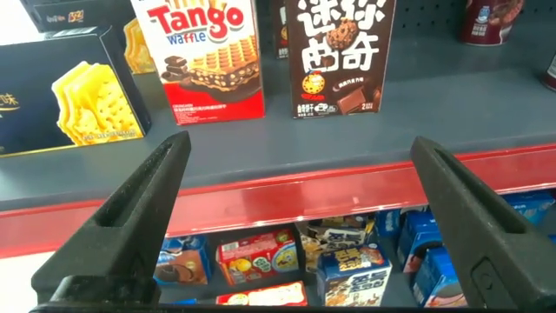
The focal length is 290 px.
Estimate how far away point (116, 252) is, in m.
0.070
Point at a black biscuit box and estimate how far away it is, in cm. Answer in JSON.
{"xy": [66, 87], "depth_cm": 25.8}
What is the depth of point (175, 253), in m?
0.558
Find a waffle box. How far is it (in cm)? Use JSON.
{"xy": [208, 56], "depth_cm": 26.2}
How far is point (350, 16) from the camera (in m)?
0.239
